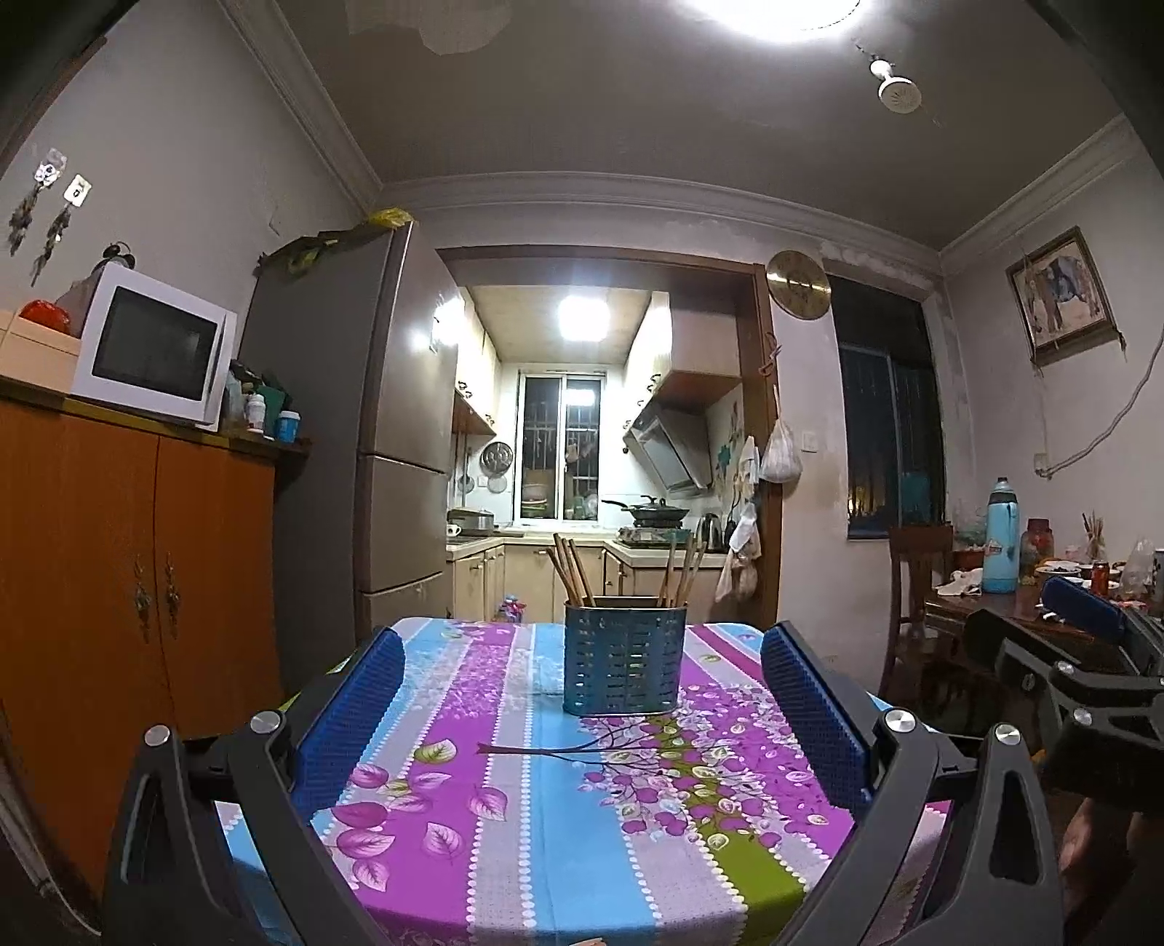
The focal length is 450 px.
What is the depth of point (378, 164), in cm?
150.9
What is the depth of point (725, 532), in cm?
223.1
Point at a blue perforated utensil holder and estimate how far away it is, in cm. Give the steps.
Location: (624, 645)
Endpoints: (564, 656), (682, 656)
Size in the image = 682 - 564 = 118 px
Real size ≈ 14.2 cm
Depth = focal length * real size / size in the image = 450 * 14.2 / 118 = 54.2 cm
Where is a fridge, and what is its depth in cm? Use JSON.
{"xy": [349, 336], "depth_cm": 105.8}
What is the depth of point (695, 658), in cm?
72.6
